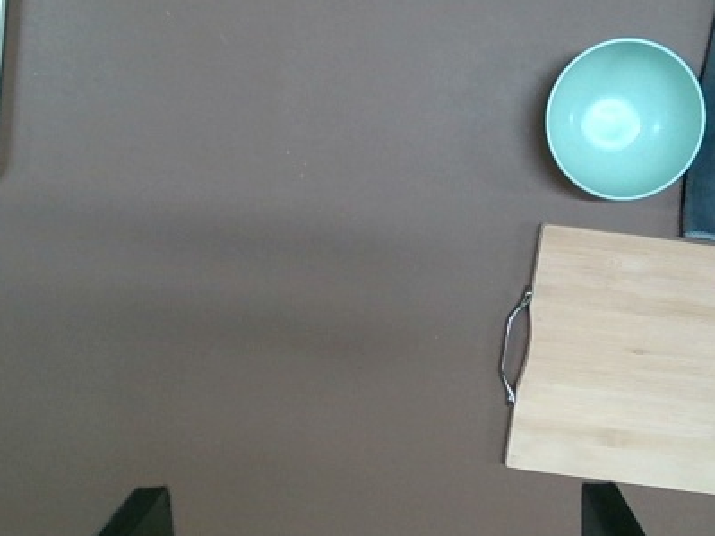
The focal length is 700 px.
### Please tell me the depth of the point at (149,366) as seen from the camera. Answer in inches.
27.2 in.

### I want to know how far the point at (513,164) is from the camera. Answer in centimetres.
61.6 cm.

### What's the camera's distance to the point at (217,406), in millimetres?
689 mm.

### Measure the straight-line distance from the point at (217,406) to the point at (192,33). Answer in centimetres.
34.9 cm.

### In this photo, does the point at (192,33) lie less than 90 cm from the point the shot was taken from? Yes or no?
Yes.

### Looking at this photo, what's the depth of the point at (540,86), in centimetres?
60.1 cm.

